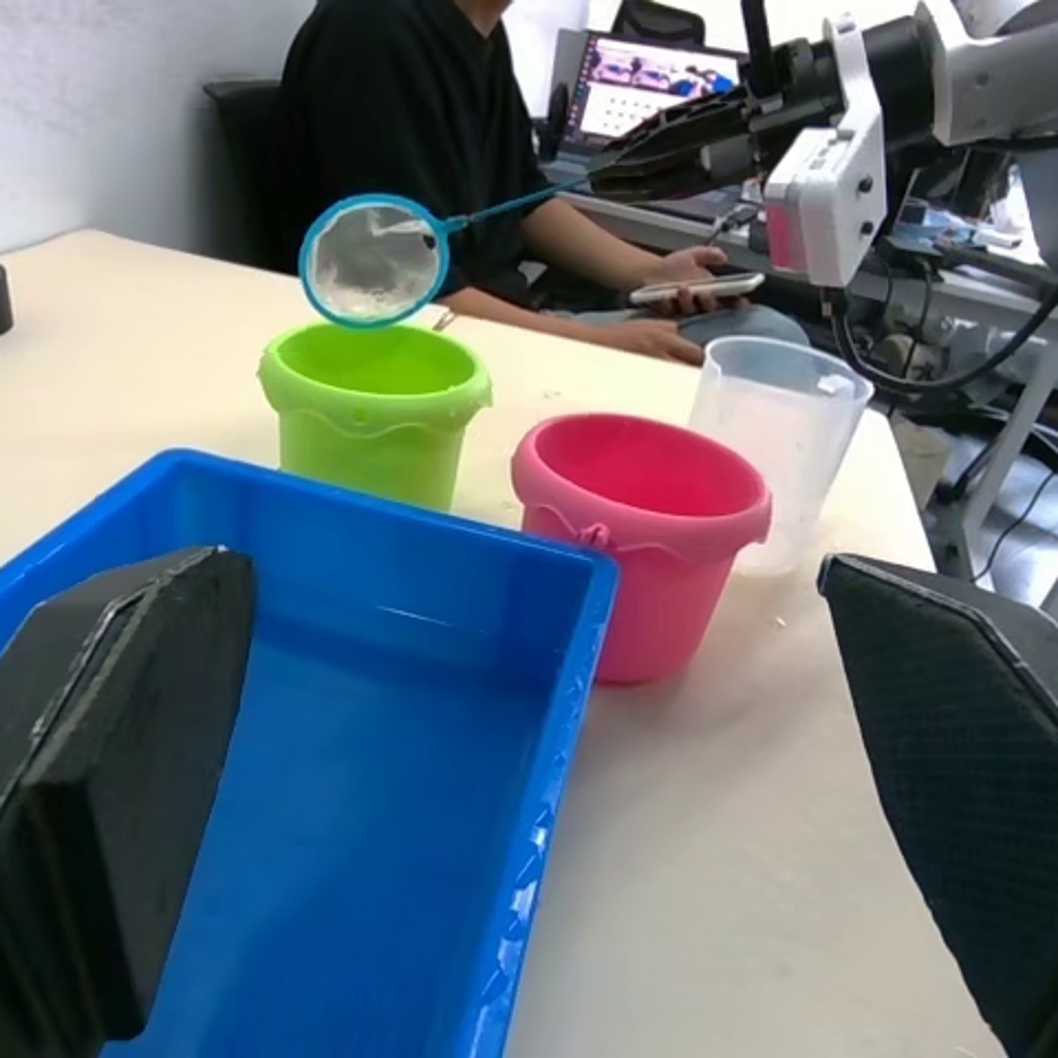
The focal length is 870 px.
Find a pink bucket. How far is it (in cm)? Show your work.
Position in the image: (642, 490)
Endpoints: (598, 415), (706, 630)
Size in pixels = sqrt((706 - 598)**2 + (630 - 415)**2) = 241 px
Physical size ~ 11.1 cm
Distance = focal length * physical size / size in pixels = 870 * 11.1 / 241 = 40.1 cm
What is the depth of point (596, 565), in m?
0.314
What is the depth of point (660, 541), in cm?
32.5
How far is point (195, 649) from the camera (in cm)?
7.8
